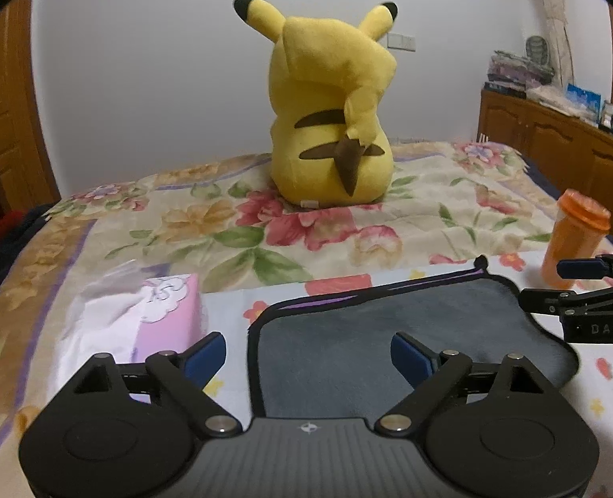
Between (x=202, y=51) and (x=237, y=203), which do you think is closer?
(x=237, y=203)

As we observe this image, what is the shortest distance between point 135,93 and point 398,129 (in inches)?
54.95

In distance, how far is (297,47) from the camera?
376 millimetres

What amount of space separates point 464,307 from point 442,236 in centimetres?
19.0

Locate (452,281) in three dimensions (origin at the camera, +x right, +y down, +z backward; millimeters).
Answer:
(168, 36, -310)

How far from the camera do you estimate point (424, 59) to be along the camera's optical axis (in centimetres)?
127.9

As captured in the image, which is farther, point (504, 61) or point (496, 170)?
point (504, 61)

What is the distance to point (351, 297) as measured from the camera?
11.80 inches

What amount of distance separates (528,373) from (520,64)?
1812 mm

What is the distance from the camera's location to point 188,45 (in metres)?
1.05

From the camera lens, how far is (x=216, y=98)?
4.058 feet

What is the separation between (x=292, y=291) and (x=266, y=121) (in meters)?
1.24

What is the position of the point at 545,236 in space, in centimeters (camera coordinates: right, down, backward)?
(46.4, -3.3, -43.7)

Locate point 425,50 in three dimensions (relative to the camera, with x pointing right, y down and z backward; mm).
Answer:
(634, -1097, -1247)

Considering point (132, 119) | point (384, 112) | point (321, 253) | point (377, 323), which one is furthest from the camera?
point (384, 112)

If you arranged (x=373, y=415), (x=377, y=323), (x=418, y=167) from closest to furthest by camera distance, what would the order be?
(x=373, y=415) < (x=377, y=323) < (x=418, y=167)

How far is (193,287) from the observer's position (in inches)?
9.69

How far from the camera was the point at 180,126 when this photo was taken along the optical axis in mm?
1270

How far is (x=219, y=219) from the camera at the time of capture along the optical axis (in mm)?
507

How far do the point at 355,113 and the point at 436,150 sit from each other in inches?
18.71

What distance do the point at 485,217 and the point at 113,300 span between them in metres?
0.59

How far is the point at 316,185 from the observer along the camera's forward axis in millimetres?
484

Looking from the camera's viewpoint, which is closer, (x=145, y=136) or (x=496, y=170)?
(x=496, y=170)
